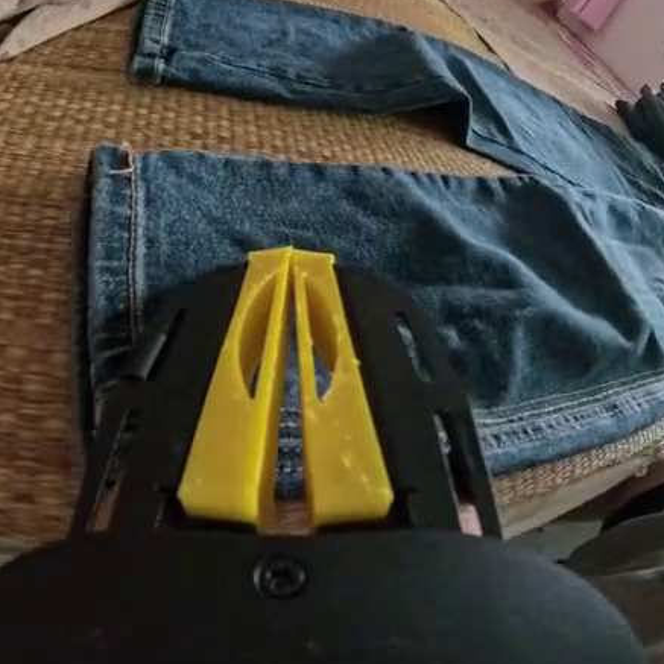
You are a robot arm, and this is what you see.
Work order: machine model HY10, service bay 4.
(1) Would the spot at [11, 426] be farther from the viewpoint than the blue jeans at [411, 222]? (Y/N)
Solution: N
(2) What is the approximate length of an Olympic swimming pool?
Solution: 50 metres
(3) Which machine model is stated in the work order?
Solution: HY10
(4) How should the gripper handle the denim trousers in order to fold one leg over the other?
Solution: It should grasp the hem of one leg firmly, lift it gently and lay it over the other leg while keeping the fabric smooth.
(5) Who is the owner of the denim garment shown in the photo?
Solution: The photo does not reveal who owns the garment.
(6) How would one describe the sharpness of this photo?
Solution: The photo is somewhat soft, with fine details appearing slightly blurred.
